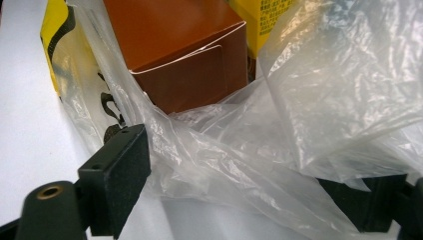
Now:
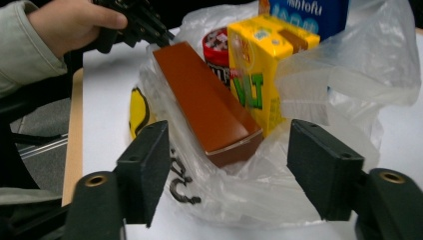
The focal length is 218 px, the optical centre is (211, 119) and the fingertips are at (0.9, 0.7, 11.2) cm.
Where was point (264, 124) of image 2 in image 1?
[252, 20]
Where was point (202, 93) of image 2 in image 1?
out of view
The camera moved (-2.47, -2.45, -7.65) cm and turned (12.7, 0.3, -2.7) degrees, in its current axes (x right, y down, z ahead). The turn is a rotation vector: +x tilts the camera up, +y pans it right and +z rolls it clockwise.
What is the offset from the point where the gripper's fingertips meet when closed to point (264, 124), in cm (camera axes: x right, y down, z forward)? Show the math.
Match in image 1: (252, 20)
Lens distortion: small
Without the rotation = (252, 20) rotated by (-12.7, -0.3, 2.7) degrees = (251, 76)
Parallax in y = 76 - 124 = -48 px
Pixels from centre = 76 - 119 = -43 px
Depth = (focal length * move down - pixels from centre * move ahead) / parallax = (218 * (-2.45) - (-43) * (-7.65)) / (-48) = (-534.1 - 328.95) / (-48) = -863.05 / (-48) = 18.0 cm
Right of the camera = (x - centre x) * depth / focal length = (264 - 211) * 18.0 / 218 = 4.4 cm
Down from the camera = (y - centre y) * depth / focal length = (124 - 119) * 18.0 / 218 = 0.4 cm
From the fingertips = (right, down, depth) - fingertips = (4.4, 0.4, 18.0) - (0.9, 0.7, 11.2) = (3.5, -0.3, 6.8) cm
Would closing now pinch that exact spot? no
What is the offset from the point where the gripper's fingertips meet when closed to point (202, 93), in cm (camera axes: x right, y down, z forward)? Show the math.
Match in image 1: out of view, so can't triangulate
Estimated depth ~ 20.7 cm
Right of the camera = (x - centre x) * depth / focal length = (202 - 211) * 20.7 / 218 = -0.9 cm
Down from the camera = (y - centre y) * depth / focal length = (93 - 119) * 20.7 / 218 = -2.5 cm
From the fingertips = (right, down, depth) - fingertips = (-0.9, -2.5, 20.7) - (0.9, 0.7, 11.2) = (-1.8, -3.2, 9.5) cm
Would closing now pinch that exact spot? no
